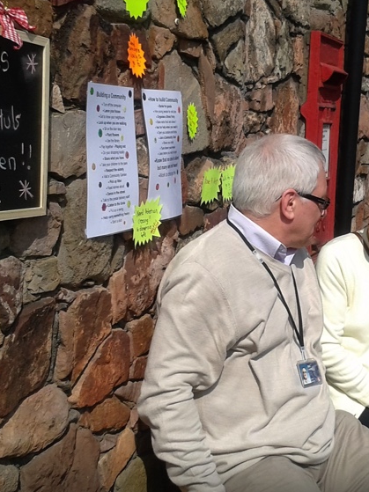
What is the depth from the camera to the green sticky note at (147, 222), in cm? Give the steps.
Opposite edges: (147, 199), (146, 244)
Actual span across the view ~ 15.1 cm
Span in pixels = sqrt((147 - 146)**2 + (244 - 199)**2) = 45 px
Focal length ~ 600 px
Depth = focal length * actual span / span in pixels = 600 * 15.1 / 45 = 201.3 cm
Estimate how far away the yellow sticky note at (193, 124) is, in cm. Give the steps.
Opposite edges: (192, 102), (192, 141)
Actual span across the view ~ 14.4 cm
Span in pixels = 141 - 102 = 39 px
Depth = focal length * actual span / span in pixels = 600 * 14.4 / 39 = 221.5 cm
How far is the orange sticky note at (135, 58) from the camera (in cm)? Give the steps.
Opposite edges: (131, 33), (140, 78)
Actual span across the view ~ 14.6 cm
Span in pixels = sqrt((140 - 131)**2 + (78 - 33)**2) = 46 px
Depth = focal length * actual span / span in pixels = 600 * 14.6 / 46 = 190.4 cm
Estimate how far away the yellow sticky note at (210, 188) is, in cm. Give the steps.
Opposite edges: (212, 167), (209, 203)
Actual span across the view ~ 14.8 cm
Span in pixels = sqrt((212 - 209)**2 + (203 - 167)**2) = 36 px
Depth = focal length * actual span / span in pixels = 600 * 14.8 / 36 = 246.7 cm
